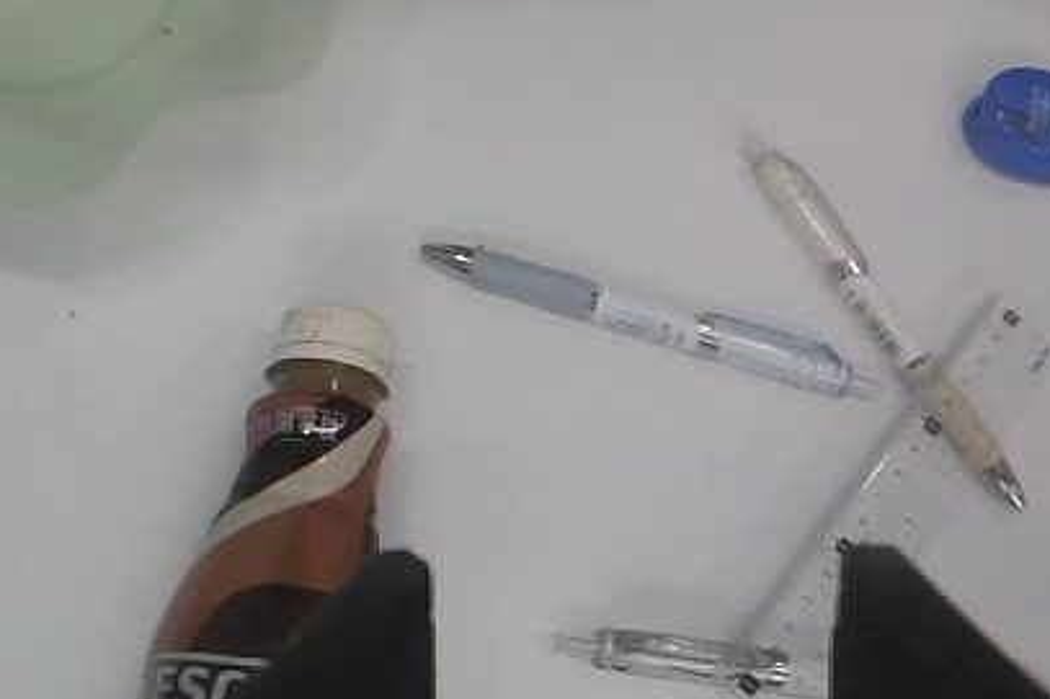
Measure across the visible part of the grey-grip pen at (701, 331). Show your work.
True size ~ 15.1 cm
Edge pixels: (421, 248), (880, 385)
Size in the image = sqrt((880 - 421)**2 + (385 - 248)**2) = 479 px
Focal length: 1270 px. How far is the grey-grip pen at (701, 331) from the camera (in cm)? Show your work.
Depth = focal length * true size / size in the image = 1270 * 15.1 / 479 = 40.0 cm
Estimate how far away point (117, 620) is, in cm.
34.0
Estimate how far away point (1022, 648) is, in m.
0.385
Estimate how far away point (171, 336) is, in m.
0.371
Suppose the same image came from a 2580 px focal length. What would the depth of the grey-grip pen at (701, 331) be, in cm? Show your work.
Depth = focal length * true size / size in the image = 2580 * 15.1 / 479 = 81.3 cm
